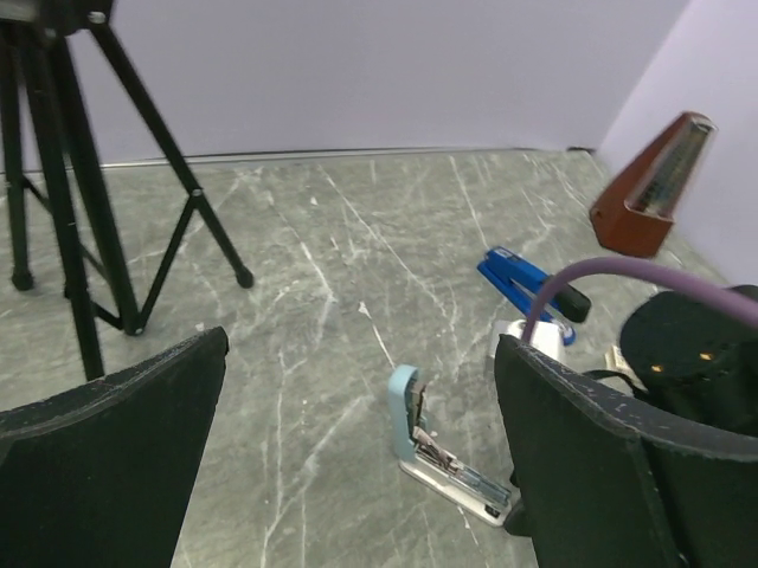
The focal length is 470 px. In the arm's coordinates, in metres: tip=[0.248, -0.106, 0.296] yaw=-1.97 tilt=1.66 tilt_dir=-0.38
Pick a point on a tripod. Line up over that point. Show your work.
Tripod: pixel (36, 56)
Going straight down, the gripper lands at: (290, 567)
Error right in the image: about -0.170 m
Error up in the image: about 0.149 m
Image right, in the arm's axes = (cos(yaw), sin(yaw)) = (cos(-1.97), sin(-1.97)) = (-0.389, -0.921)
Image up, in the arm's axes = (-sin(yaw), cos(yaw)) = (0.921, -0.389)
Move = error right * image right + error up * image up = -0.170 * (-0.389, -0.921) + 0.149 * (0.921, -0.389) = (0.203, 0.099) m
New position = tip + move = (0.248, -0.106) + (0.203, 0.099) = (0.451, -0.007) m
Length of the move = sqrt(0.203^2 + 0.099^2) = 0.226 m
Lined up to begin with (within 0.02 m)? 0.226 >= 0.02, so no
